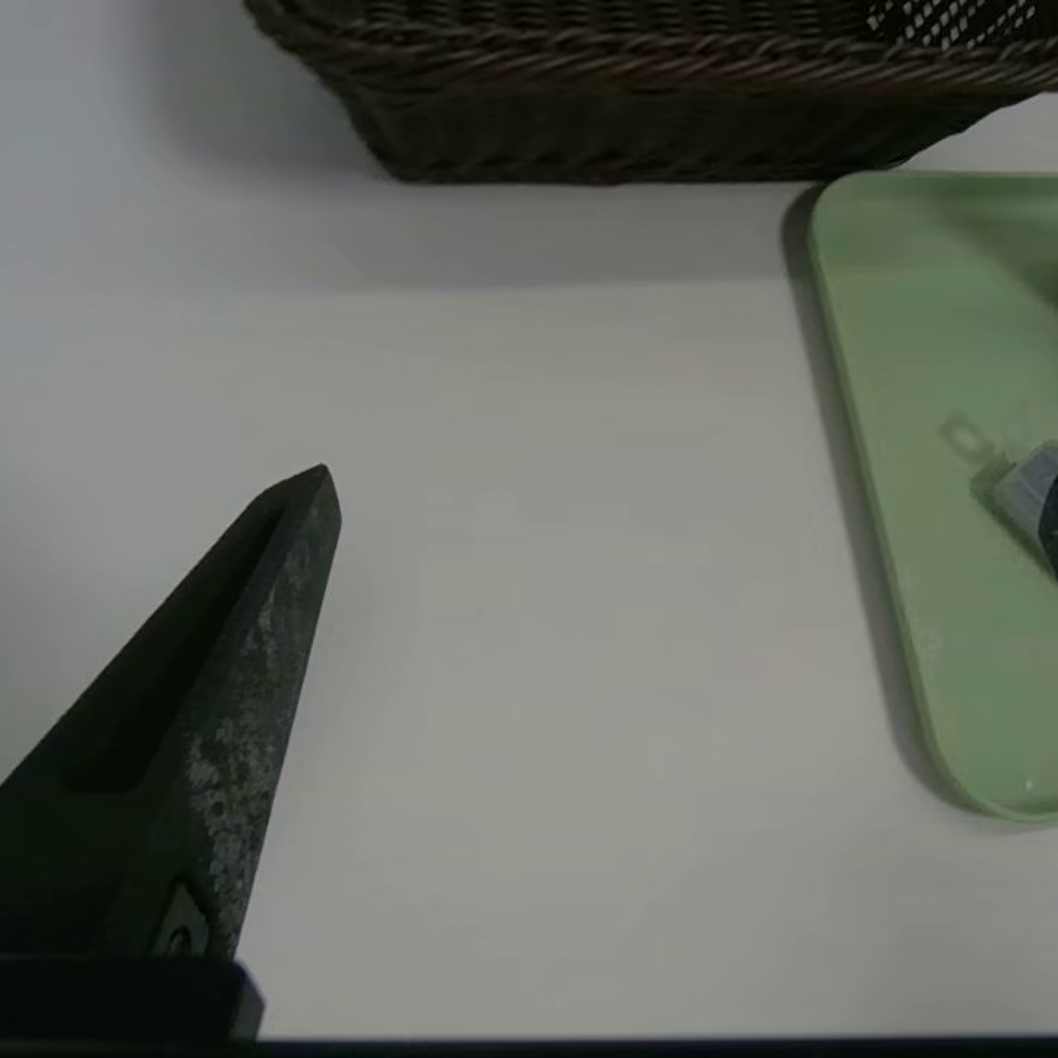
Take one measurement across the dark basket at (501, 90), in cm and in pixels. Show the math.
Physical size ≈ 24.0 cm
Edge pixels: (334, 91), (1042, 91)
Size in pixels = 1042 − 334 = 708 px
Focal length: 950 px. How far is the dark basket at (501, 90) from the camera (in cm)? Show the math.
Distance from the camera = focal length × physical size / size in pixels = 950 × 24.0 / 708 = 32.2 cm
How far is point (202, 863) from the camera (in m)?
0.08
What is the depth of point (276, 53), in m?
0.39
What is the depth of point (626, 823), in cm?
30.5
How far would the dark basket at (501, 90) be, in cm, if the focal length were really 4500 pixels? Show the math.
Distance from the camera = focal length × physical size / size in pixels = 4500 × 24.0 / 708 = 152.5 cm
